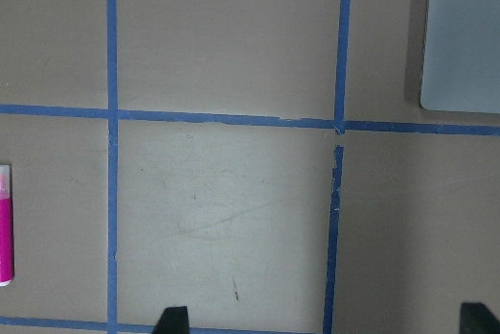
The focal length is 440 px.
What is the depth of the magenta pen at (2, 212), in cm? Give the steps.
Physical size ≈ 13.2 cm
Edge pixels: (1, 165), (4, 285)
Size in the image = √((4 − 1)² + (285 − 165)²) = 120 px
Distance from the camera = focal length × physical size / size in the image = 440 × 13.2 / 120 = 48.4 cm
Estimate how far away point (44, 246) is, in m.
0.49
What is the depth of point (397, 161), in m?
0.47
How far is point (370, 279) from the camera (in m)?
0.49
